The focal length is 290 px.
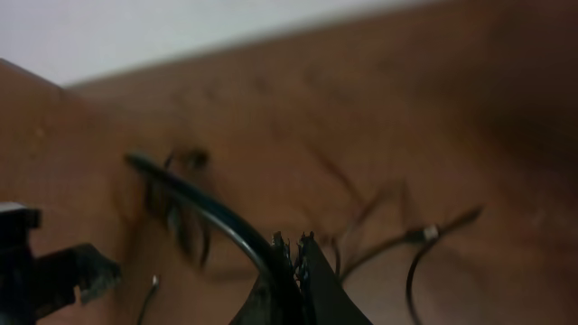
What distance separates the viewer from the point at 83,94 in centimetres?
76.5

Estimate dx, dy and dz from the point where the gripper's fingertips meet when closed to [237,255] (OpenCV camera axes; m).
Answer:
(-0.069, 0.097, 0.317)

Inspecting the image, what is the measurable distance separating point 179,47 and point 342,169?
434 millimetres

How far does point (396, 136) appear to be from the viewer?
1.203 feet

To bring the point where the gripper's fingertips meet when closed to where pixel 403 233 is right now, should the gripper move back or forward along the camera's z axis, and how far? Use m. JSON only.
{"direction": "forward", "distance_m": 0.233}

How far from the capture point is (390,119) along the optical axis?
1.236 feet

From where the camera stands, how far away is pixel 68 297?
1.088 ft

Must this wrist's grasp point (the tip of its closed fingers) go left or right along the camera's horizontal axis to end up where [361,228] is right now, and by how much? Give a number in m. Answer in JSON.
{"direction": "right", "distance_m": 0.090}

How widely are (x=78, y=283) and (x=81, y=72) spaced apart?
63.4 centimetres

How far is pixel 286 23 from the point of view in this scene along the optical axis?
0.492 meters

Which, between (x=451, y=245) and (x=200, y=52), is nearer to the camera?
(x=451, y=245)

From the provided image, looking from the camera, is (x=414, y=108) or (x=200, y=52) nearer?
(x=414, y=108)

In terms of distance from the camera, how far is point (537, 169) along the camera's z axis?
0.293 metres

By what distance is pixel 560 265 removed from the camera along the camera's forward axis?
0.263 meters

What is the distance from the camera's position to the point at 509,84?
32.9 centimetres

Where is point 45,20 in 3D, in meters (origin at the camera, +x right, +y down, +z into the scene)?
(-0.481, -0.282, 0.580)

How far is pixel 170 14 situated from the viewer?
514mm

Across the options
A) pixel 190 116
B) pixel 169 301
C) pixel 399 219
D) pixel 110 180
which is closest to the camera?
pixel 399 219

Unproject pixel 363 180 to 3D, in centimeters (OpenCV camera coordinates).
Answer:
(9.6, 2.4, 36.7)

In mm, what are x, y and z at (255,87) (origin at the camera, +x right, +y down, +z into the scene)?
(-53, -126, 499)

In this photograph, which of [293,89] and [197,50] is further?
[197,50]

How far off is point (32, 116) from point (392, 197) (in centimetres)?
94.0

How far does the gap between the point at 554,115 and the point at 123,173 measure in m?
0.671

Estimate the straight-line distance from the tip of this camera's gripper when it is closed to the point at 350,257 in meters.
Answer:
0.272

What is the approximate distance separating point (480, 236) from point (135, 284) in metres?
0.498

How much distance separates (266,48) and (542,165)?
421mm

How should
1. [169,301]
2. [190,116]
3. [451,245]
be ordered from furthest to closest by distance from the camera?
[190,116], [169,301], [451,245]
